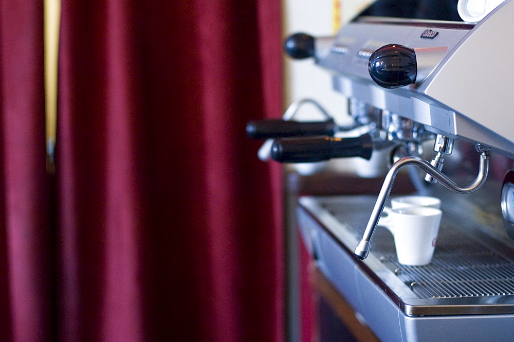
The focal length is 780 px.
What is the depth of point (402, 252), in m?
0.94
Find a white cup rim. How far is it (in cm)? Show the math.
Position in the image: (417, 211)
Edge pixels: (390, 210), (442, 212)
Apparent size = √((442 − 390)² + (212 − 210)²) = 52 px
Physical size ≈ 6.5 cm
Distance from the camera = focal length × physical size ÷ apparent size = 780 × 6.5 ÷ 52 = 97.5 cm
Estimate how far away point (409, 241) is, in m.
0.93
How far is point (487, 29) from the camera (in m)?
0.76
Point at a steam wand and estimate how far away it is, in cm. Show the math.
Position in the image: (427, 169)
Edge pixels: (353, 252), (487, 149)
Apparent size = √((487 − 353)² + (252 − 149)²) = 169 px
Physical size ≈ 17.9 cm
Distance from the camera = focal length × physical size ÷ apparent size = 780 × 17.9 ÷ 169 = 82.6 cm
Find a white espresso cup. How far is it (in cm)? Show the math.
Position in the image: (413, 232)
Edge pixels: (404, 207), (424, 264)
Apparent size = √((424 − 404)² + (264 − 207)²) = 60 px
Physical size ≈ 7.2 cm
Distance from the camera = focal length × physical size ÷ apparent size = 780 × 7.2 ÷ 60 = 93.6 cm
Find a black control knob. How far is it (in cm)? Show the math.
Position in the image: (393, 66)
Edge pixels: (368, 67), (416, 66)
Apparent size = √((416 − 368)² + (67 − 66)²) = 48 px
Physical size ≈ 4.9 cm
Distance from the camera = focal length × physical size ÷ apparent size = 780 × 4.9 ÷ 48 = 79.6 cm
